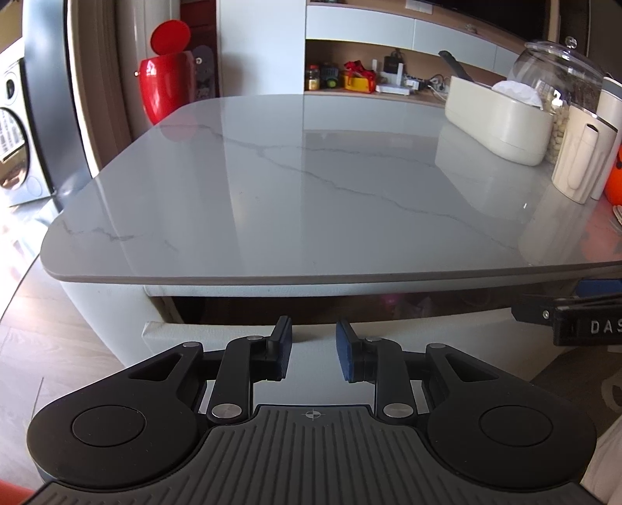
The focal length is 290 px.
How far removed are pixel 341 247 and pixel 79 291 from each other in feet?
0.675

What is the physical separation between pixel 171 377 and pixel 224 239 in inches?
5.41

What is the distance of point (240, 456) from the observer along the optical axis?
0.150ft

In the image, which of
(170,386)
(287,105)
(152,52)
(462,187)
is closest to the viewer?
(170,386)

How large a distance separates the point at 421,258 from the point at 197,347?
0.154m

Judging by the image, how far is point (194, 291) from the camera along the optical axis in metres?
0.174

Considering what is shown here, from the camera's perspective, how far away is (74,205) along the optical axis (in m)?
0.236

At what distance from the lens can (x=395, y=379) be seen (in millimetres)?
72

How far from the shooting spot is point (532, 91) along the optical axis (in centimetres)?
31.0

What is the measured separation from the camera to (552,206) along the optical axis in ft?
0.883

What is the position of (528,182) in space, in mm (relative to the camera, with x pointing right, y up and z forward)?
(300, 100, 313)

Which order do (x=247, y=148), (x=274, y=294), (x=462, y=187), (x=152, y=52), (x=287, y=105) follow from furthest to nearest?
(x=152, y=52) → (x=287, y=105) → (x=247, y=148) → (x=462, y=187) → (x=274, y=294)

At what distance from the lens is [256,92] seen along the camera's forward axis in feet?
4.418

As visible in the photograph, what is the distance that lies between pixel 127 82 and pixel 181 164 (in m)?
1.333

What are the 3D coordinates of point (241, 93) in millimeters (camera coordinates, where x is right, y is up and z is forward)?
(-379, 857, 1341)

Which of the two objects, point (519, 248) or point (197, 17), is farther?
point (197, 17)

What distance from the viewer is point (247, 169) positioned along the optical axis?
28.1 cm

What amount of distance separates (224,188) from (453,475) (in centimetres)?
26.1

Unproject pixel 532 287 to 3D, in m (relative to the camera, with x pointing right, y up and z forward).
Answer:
(0.185, -0.028, 0.192)

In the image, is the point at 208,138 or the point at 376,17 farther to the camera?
the point at 376,17

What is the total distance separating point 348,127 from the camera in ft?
1.332

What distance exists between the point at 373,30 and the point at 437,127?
46.04 inches
